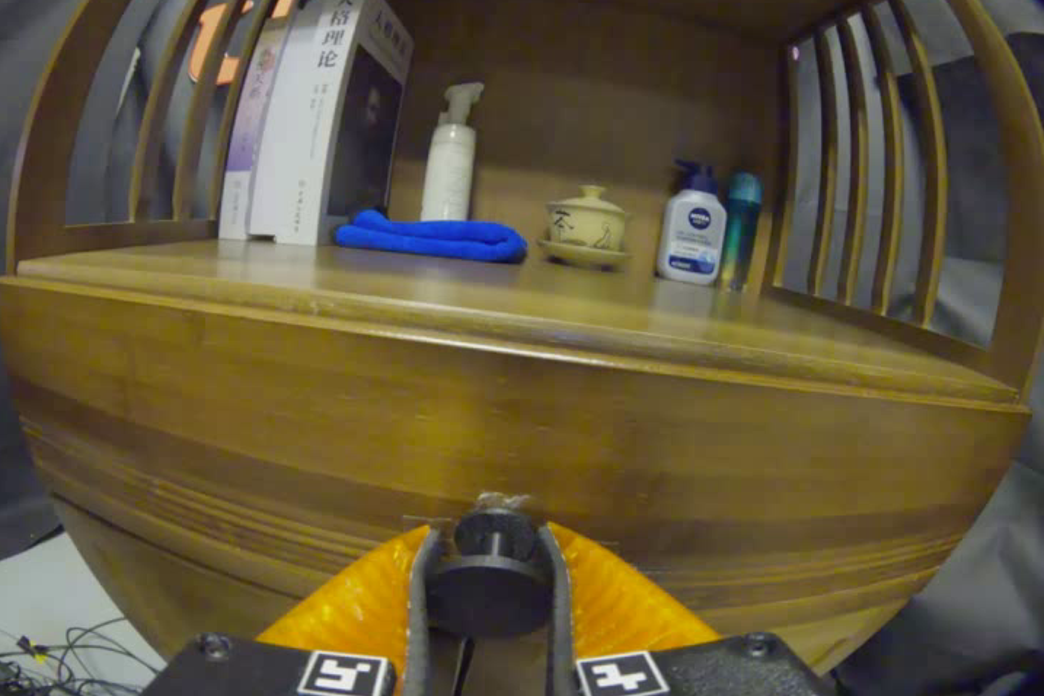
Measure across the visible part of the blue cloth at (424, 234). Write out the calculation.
Real span ≈ 13.9 cm
Endpoints: (340, 226), (526, 245)
Span in pixels = sqrt((526 - 340)^2 + (245 - 226)^2) = 187 px
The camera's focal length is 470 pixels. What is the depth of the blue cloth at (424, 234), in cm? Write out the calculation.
Distance from the camera = focal length * real span / span in pixels = 470 * 13.9 / 187 = 34.9 cm
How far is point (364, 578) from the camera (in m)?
0.103
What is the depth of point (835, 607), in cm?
15.6
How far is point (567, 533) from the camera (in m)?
0.130
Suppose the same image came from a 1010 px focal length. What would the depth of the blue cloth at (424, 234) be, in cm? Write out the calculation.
Distance from the camera = focal length * real span / span in pixels = 1010 * 13.9 / 187 = 75.1 cm
